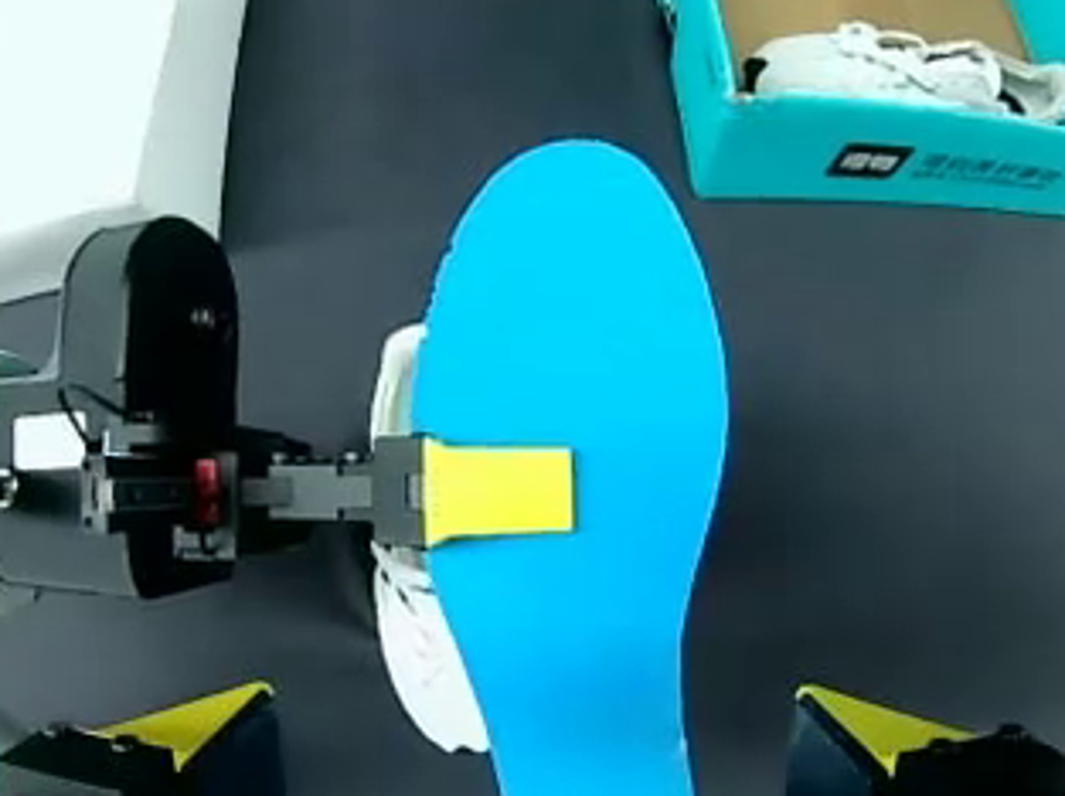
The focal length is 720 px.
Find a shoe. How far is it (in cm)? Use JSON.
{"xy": [862, 62], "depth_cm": 46.0}
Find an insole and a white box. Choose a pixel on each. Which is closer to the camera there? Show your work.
Insole: at (573, 335), depth ≈ 19.3 cm
White box: at (59, 110), depth ≈ 42.1 cm
Comparison: 19.3 < 42.1
Closer: insole
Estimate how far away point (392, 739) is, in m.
0.510
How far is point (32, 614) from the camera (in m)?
0.535
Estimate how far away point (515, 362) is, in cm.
19.2
